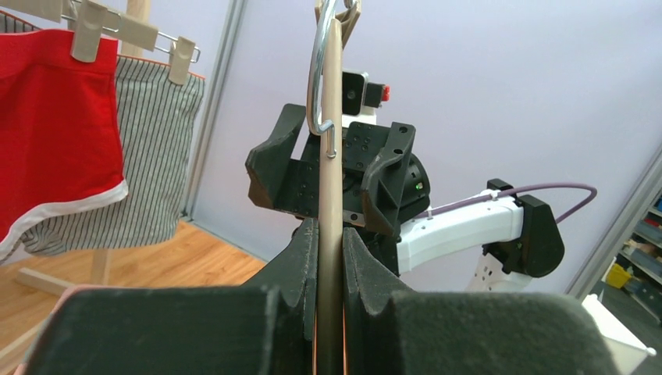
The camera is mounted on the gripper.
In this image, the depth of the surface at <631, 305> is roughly 165.1 in.
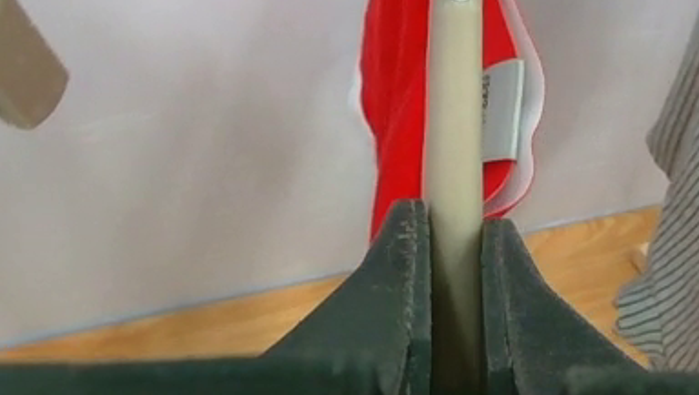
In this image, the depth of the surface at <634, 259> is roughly 27.0 in.
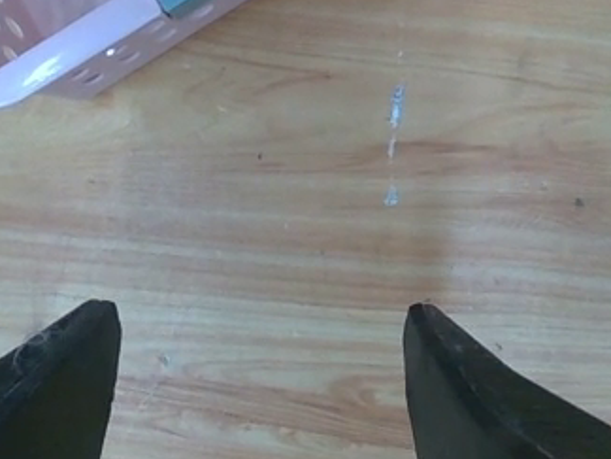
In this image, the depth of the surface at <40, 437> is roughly 4.1 in.
